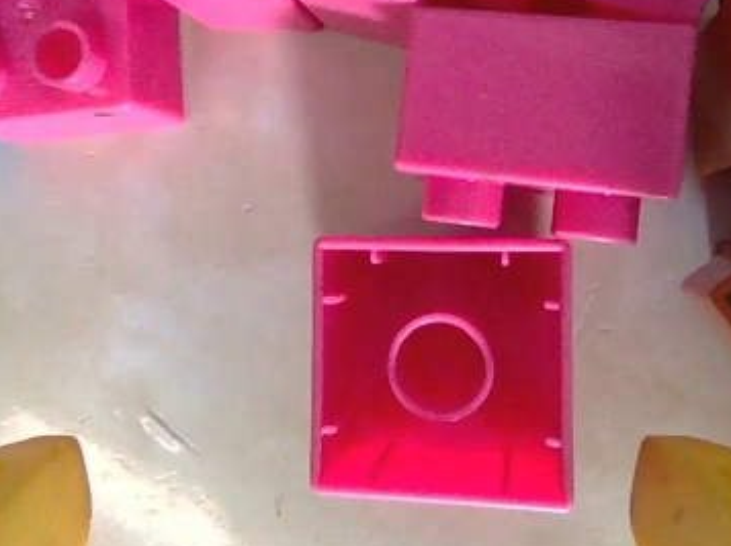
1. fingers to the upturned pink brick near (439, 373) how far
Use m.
0.016 meters
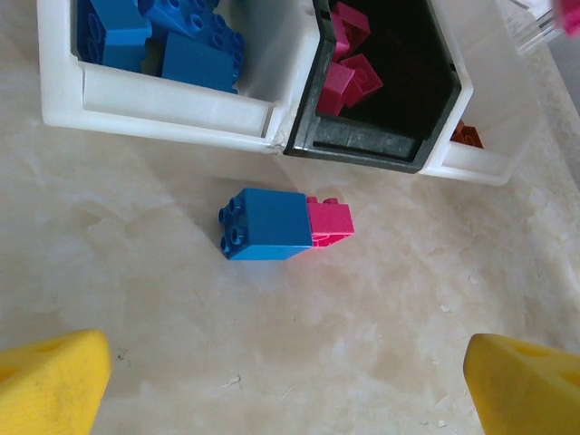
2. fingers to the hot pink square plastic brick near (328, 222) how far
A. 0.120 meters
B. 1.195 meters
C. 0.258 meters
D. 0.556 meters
A.
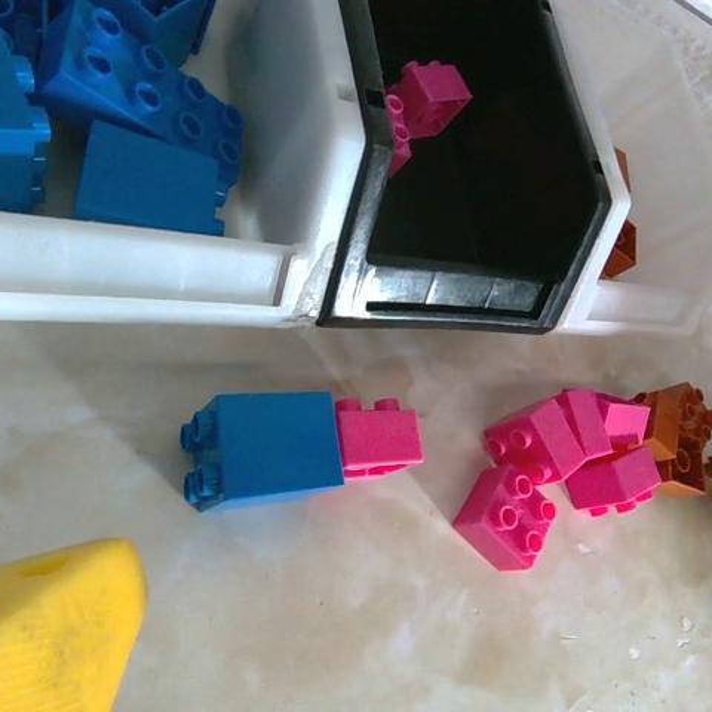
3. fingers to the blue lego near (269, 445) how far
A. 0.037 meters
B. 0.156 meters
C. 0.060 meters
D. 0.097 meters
D.
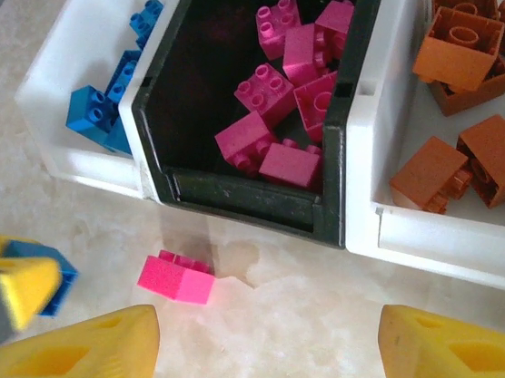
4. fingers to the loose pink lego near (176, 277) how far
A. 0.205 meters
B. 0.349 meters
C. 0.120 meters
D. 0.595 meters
C.
